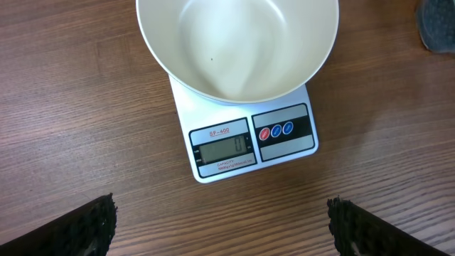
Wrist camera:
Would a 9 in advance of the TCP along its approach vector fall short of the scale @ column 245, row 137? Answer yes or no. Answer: No
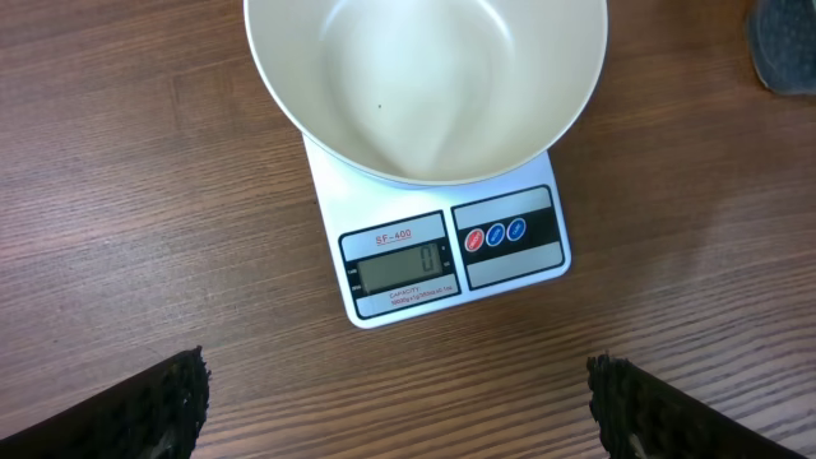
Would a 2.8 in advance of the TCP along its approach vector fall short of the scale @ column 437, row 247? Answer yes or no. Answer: Yes
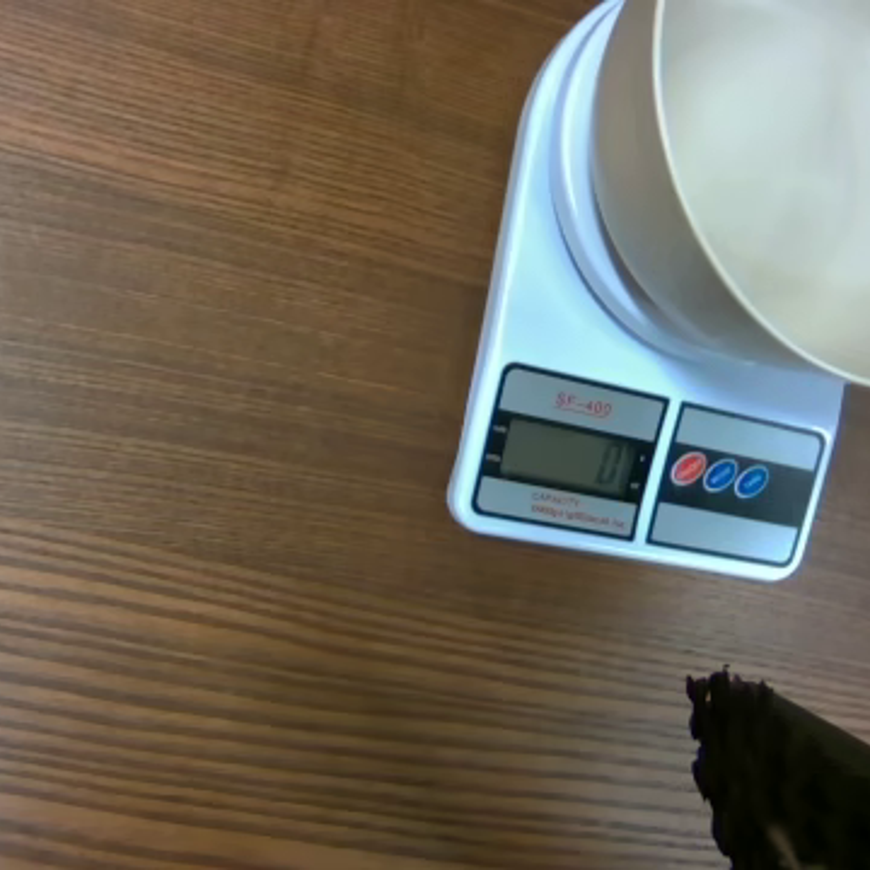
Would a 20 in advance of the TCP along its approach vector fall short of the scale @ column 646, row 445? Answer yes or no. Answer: No
